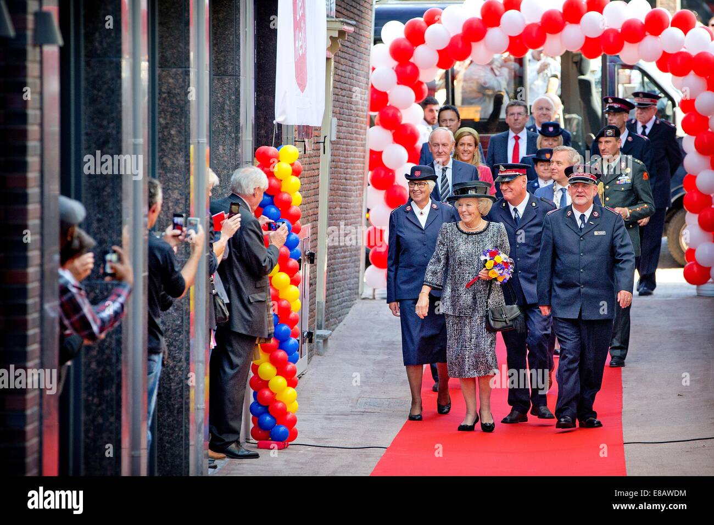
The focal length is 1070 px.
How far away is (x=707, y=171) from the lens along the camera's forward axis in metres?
12.9

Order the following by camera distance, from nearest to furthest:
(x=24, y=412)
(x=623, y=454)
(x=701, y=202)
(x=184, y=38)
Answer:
(x=24, y=412) < (x=184, y=38) < (x=623, y=454) < (x=701, y=202)

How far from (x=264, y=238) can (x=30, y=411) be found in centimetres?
329

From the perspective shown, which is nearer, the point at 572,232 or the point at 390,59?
the point at 572,232

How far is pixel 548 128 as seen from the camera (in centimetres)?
1095

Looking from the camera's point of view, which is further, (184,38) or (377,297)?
(377,297)

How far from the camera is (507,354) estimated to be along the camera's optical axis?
858 centimetres

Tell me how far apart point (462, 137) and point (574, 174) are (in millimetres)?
1801

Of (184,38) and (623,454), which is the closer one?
(184,38)

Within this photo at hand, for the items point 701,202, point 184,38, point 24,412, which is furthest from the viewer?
point 701,202

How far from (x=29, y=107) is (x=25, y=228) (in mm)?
468

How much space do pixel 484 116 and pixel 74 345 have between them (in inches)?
507

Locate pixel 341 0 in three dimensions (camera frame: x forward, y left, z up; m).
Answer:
(12.41, 0.18, 3.05)

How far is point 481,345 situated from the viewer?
8.13 m

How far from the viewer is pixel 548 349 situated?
29.2 ft

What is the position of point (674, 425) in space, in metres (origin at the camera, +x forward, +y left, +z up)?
(8.28, -2.46, -1.26)

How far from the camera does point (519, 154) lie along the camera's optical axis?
475 inches

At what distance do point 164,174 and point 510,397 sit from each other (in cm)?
369

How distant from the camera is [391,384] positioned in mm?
10125

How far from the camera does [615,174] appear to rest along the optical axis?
10.3m

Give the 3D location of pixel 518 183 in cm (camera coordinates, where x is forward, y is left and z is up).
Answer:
(871, -132, 65)

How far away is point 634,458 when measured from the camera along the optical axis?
7340mm

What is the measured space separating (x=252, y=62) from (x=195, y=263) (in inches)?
120
